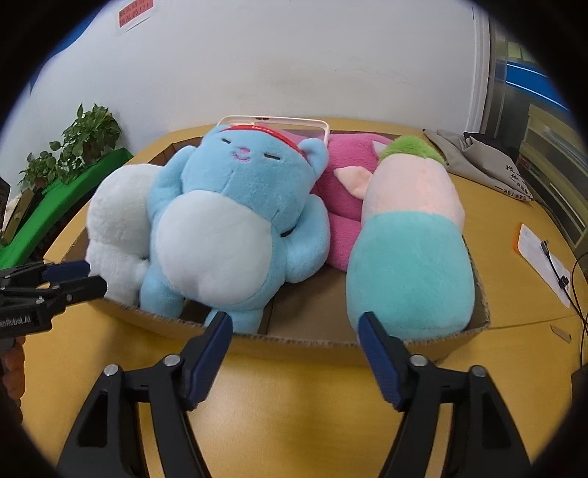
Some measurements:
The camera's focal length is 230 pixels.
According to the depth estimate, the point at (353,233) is 23 centimetres from the camera.
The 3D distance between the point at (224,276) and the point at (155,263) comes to 7 centimetres.
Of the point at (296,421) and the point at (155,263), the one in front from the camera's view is the point at (296,421).
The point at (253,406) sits 16 centimetres from the camera.
